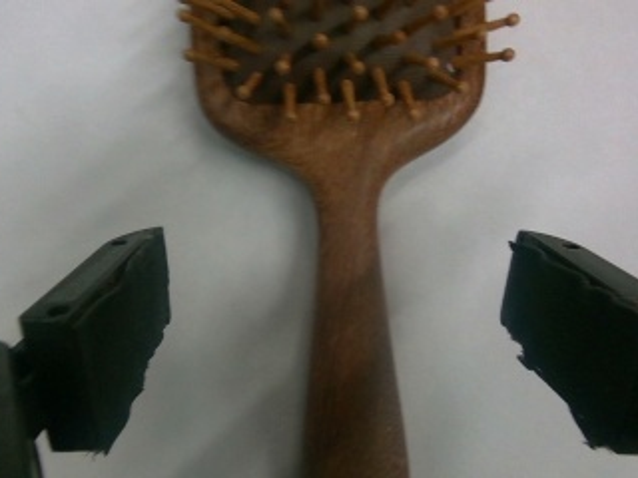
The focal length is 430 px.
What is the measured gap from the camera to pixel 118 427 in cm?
7.2

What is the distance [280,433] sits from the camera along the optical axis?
0.133 m

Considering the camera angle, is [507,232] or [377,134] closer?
[377,134]

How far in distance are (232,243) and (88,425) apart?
2.86 inches

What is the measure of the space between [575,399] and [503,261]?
0.218ft

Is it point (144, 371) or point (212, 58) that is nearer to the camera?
point (144, 371)

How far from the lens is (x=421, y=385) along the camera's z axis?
5.38 inches

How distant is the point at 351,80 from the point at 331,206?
0.033 meters

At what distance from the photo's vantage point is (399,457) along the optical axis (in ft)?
0.334

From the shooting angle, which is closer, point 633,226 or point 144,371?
point 144,371

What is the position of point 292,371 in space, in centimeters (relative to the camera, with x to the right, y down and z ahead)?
(-0.8, 4.1, 13.3)

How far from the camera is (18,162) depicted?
0.125m

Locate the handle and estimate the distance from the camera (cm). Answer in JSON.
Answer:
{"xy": [349, 329], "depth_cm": 11.4}

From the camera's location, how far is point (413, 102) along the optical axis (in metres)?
0.116

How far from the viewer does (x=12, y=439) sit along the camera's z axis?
46 millimetres

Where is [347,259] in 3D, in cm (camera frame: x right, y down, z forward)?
(0.8, 0.6, 11.6)

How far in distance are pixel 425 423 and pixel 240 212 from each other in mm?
88

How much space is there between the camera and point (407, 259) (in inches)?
5.35
